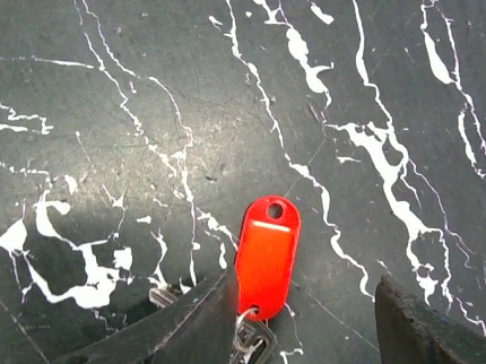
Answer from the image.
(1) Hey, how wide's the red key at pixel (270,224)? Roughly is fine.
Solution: The red key at pixel (270,224) measures 2 cm across.
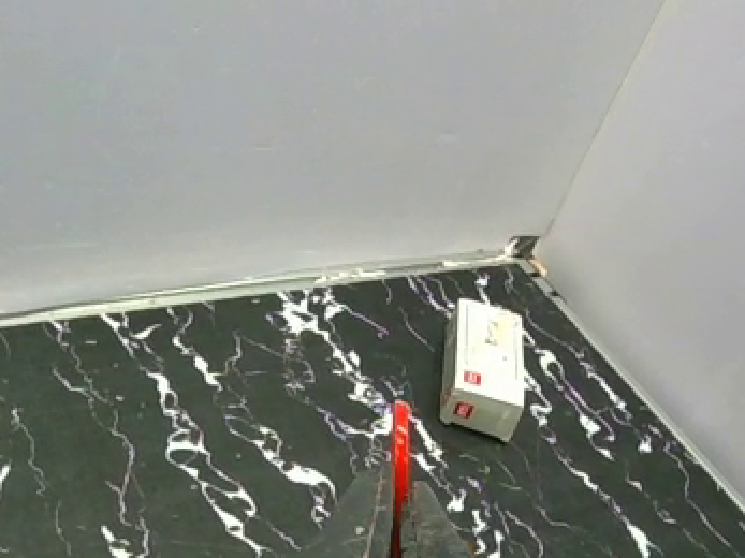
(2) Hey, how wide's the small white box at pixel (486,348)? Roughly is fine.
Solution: The small white box at pixel (486,348) measures 6 cm across.
